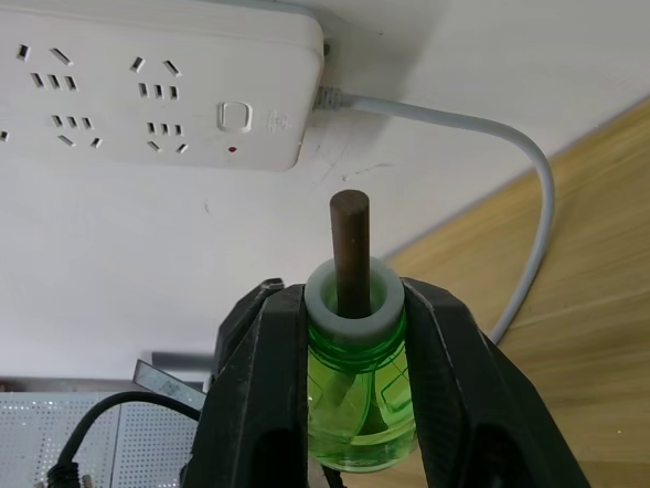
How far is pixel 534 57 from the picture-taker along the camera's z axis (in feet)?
0.699

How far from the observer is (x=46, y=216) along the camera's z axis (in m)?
0.336

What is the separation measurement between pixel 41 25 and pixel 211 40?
0.197 feet

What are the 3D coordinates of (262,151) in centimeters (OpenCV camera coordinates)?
(-3.2, -4.6, 21.6)

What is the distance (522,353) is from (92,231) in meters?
0.350

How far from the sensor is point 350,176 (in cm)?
30.7

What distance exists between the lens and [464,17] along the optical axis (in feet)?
0.612

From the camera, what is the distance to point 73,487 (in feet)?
0.541

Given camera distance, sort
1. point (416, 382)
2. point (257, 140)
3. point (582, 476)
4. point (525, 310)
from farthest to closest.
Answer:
point (525, 310) → point (257, 140) → point (416, 382) → point (582, 476)

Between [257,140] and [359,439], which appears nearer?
[359,439]

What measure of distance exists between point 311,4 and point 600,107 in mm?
180

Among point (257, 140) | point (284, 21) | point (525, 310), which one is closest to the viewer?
point (284, 21)

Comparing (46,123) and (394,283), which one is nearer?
(394,283)

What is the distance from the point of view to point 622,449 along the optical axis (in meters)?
0.221

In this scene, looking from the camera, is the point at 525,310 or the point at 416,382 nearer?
the point at 416,382

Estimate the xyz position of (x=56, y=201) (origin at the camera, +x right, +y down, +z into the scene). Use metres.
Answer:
(-0.201, -0.032, 0.315)

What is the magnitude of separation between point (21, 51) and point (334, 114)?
5.82 inches

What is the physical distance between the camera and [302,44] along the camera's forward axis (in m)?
0.168

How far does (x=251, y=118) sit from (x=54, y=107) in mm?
85

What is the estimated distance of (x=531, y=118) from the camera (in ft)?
0.837

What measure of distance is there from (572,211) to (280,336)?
0.838 feet

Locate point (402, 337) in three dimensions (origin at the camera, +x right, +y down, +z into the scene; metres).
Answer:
(0.016, 0.020, 0.092)

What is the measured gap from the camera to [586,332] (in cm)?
24.6
